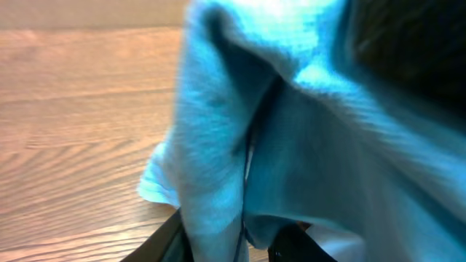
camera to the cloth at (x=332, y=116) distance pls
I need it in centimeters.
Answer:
5.0
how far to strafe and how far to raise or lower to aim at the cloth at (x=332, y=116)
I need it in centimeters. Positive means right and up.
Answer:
[2.2, 5.3]
